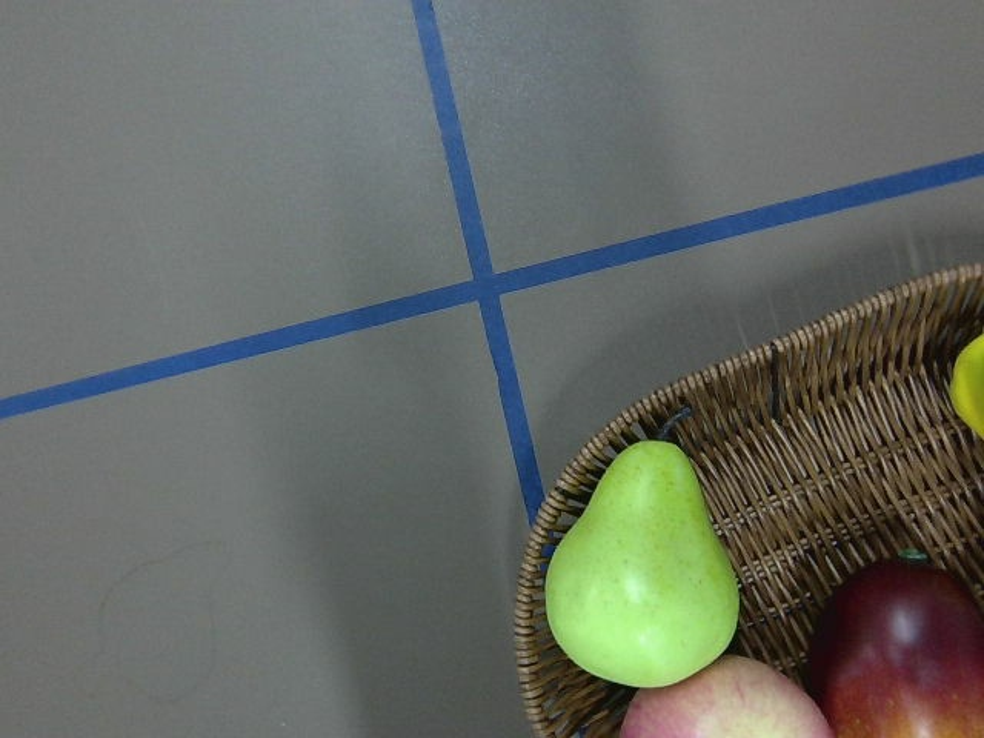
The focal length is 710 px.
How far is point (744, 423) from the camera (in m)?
0.316
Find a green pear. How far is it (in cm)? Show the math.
Location: (643, 569)
Endpoints: (605, 470), (668, 684)
Size in the image = sqrt((668 - 605)^2 + (684 - 470)^2) = 223 px
Physical size ≈ 8.3 cm
Distance from the camera = focal length * physical size / size in the image = 710 * 8.3 / 223 = 26.4 cm
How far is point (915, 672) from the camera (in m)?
0.264
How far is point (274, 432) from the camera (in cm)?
36.2
